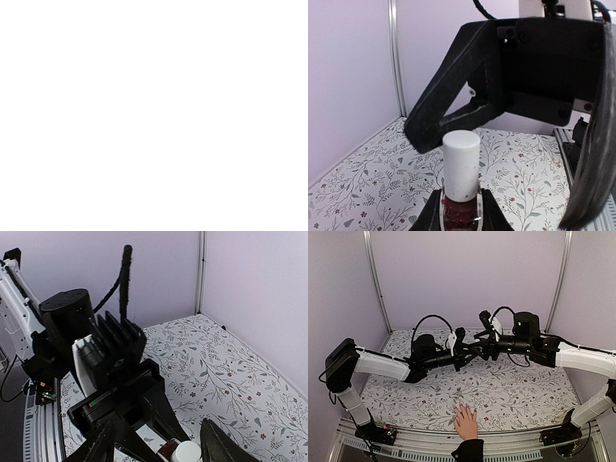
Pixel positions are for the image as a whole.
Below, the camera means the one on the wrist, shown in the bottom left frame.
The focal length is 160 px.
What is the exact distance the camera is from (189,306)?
855mm

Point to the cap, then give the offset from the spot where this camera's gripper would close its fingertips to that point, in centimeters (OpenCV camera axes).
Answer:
(187, 453), offset (1.8, 1.0, -1.5)

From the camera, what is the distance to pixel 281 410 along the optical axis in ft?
1.185

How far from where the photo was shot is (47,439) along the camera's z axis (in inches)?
12.83

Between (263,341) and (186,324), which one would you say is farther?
(186,324)

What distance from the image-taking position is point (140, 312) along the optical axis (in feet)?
2.472

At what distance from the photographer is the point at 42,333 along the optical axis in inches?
8.50

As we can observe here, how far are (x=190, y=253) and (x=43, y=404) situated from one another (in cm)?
84.6

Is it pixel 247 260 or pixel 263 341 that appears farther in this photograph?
pixel 263 341

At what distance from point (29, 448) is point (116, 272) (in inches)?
26.72

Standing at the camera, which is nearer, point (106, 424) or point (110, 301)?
point (106, 424)

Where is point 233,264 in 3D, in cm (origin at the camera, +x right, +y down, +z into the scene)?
(32.0, -32.9, 56.0)

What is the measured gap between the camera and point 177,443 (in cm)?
11.0

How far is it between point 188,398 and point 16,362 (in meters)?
0.749

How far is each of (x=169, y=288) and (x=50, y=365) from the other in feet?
2.140

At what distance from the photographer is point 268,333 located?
0.508 meters

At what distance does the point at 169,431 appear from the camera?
118 millimetres

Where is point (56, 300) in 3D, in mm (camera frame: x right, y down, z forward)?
(-108, -49, 155)
